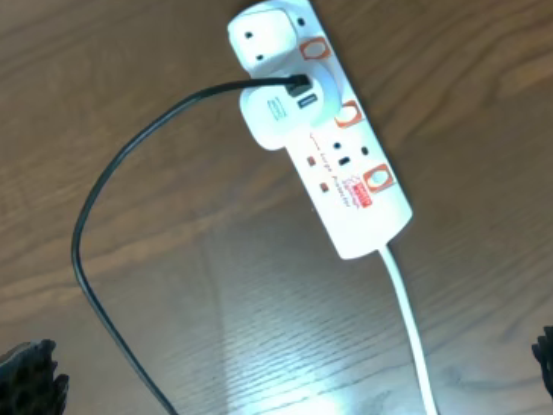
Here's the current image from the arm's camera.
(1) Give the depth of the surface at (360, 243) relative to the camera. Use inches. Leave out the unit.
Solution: 14.8
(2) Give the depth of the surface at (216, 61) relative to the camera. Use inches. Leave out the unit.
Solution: 15.7
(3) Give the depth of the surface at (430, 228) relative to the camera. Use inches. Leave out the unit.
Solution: 15.5
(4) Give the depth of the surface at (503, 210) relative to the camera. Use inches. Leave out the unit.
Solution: 15.2
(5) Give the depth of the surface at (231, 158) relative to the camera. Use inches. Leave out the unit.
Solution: 16.0
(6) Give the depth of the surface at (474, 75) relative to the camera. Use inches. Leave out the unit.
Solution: 14.9
